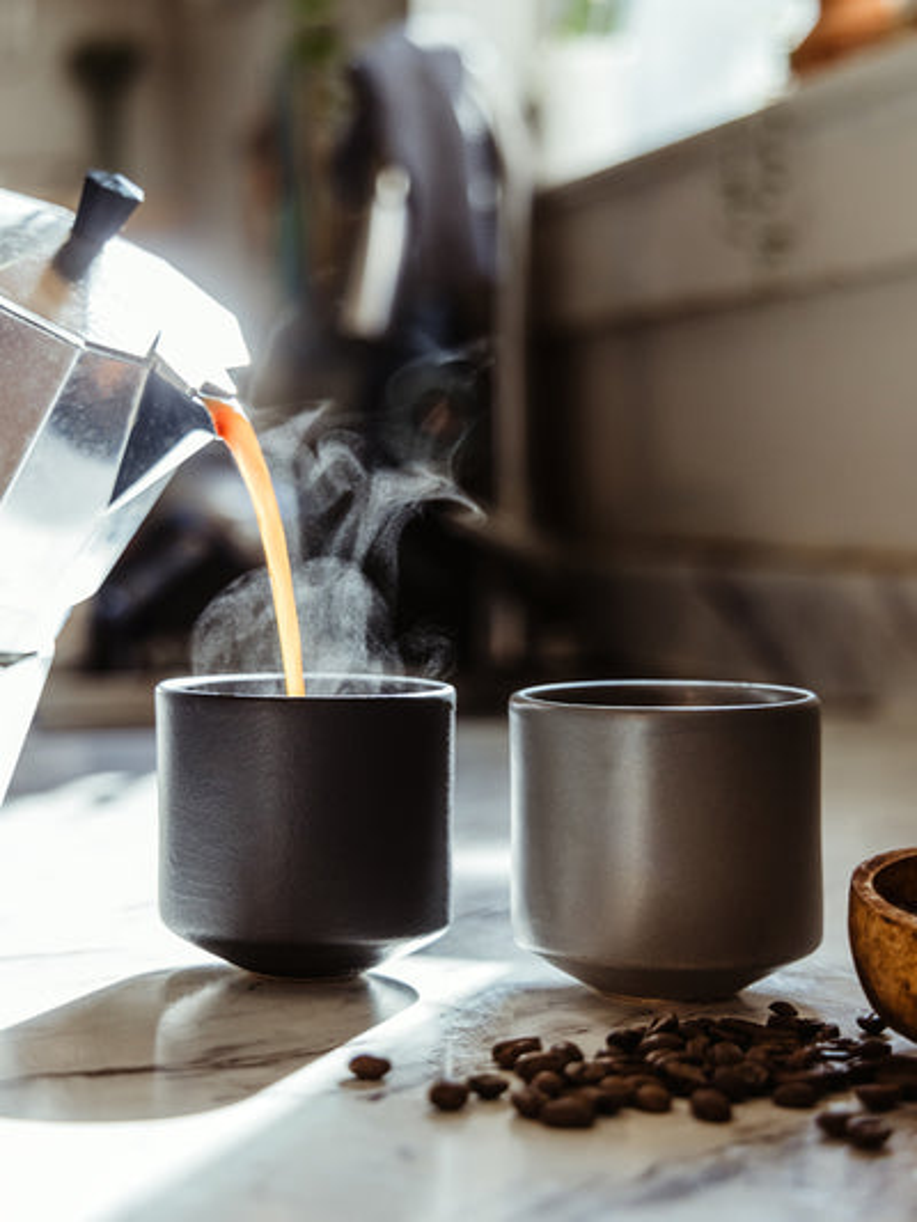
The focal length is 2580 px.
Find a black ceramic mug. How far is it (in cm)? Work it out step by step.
Location: (306, 819)
Edge pixels: (157, 737), (448, 897)
Apparent size = √((448 − 157)² + (897 − 737)²) = 332 px
Physical size ≈ 8.6 cm
Distance from the camera = focal length × physical size ÷ apparent size = 2580 × 8.6 ÷ 332 = 66.8 cm
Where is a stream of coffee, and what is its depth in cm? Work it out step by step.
Location: (269, 533)
Edge pixels: (232, 404), (303, 693)
Apparent size = √((303 − 232)² + (693 − 404)²) = 298 px
Physical size ≈ 8.2 cm
Distance from the camera = focal length × physical size ÷ apparent size = 2580 × 8.2 ÷ 298 = 71.0 cm
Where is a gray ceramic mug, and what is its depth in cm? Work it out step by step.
Location: (665, 833)
Edge pixels: (533, 688), (785, 961)
Apparent size = √((785 − 533)² + (961 − 688)²) = 372 px
Physical size ≈ 9.4 cm
Distance from the camera = focal length × physical size ÷ apparent size = 2580 × 9.4 ÷ 372 = 65.2 cm
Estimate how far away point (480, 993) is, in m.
0.686
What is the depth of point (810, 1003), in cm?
68.1
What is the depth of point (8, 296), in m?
0.656
